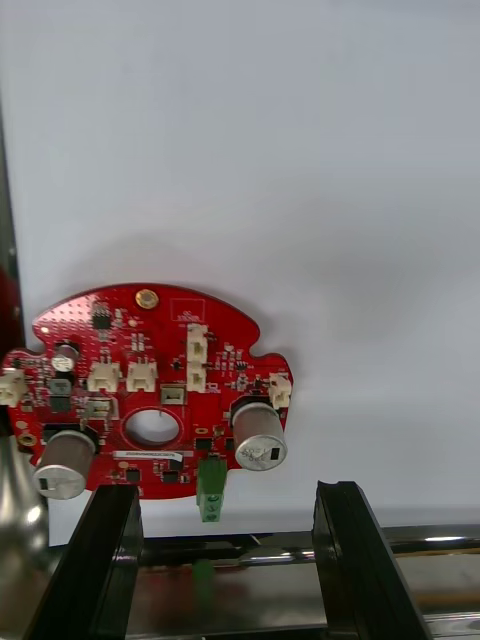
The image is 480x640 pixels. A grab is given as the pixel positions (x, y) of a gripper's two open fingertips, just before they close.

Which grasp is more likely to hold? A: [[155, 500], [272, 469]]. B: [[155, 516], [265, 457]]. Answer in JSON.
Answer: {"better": "A", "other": "blocked"}

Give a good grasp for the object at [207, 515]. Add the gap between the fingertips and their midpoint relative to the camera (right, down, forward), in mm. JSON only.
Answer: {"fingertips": [[166, 483], [251, 483]], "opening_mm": 31, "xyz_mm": [-8, 64, 144]}

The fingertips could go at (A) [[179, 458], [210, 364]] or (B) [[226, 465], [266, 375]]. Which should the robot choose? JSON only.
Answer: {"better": "B", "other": "misses"}

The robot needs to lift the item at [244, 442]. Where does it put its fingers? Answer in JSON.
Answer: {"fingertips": [[198, 429], [311, 420]]}

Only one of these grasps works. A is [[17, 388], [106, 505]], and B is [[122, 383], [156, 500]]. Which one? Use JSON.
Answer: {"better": "A", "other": "misses"}

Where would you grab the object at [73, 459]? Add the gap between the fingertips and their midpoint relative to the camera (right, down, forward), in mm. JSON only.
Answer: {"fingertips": [[10, 438], [127, 465]], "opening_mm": 38, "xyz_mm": [-53, 47, 129]}

